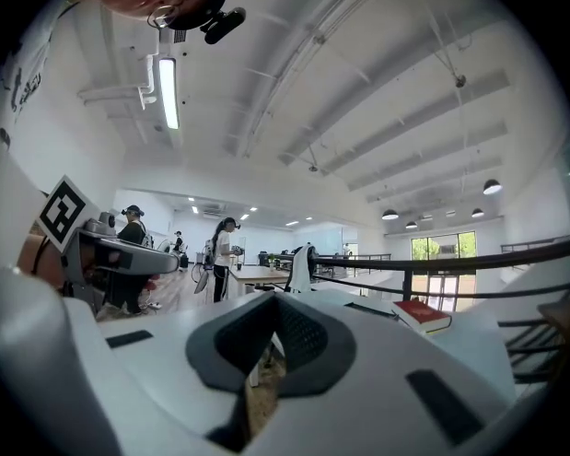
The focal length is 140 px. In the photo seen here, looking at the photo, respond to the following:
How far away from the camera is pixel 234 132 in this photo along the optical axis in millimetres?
2742

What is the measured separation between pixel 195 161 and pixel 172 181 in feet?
2.707

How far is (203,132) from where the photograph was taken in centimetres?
262.9

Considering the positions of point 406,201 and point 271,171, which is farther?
point 406,201

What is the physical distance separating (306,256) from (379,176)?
460.1 centimetres

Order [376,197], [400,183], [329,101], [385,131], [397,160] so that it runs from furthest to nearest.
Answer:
[376,197] > [400,183] > [397,160] > [385,131] > [329,101]

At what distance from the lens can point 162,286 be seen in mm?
2900

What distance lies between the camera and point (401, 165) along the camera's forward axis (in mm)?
3486

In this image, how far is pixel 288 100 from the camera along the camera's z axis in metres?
2.113

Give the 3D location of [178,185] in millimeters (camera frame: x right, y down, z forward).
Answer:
(-2697, -1068, 2885)

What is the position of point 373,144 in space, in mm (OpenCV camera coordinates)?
(2353, -2202, 2981)

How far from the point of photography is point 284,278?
195.1 centimetres

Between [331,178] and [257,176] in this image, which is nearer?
[257,176]

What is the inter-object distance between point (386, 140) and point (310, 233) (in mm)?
4905

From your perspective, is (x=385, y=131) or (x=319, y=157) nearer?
(x=385, y=131)

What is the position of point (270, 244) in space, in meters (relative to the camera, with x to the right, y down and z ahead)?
(-0.701, 0.790, 6.517)

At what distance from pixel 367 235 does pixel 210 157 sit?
258.19 inches

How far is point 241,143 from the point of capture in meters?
2.966

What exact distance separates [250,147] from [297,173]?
6.185ft

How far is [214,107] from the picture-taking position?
80.40 inches

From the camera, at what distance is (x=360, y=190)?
522.9cm

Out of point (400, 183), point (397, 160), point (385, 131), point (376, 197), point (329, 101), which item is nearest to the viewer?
point (329, 101)

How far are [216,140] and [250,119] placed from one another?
1.251 metres
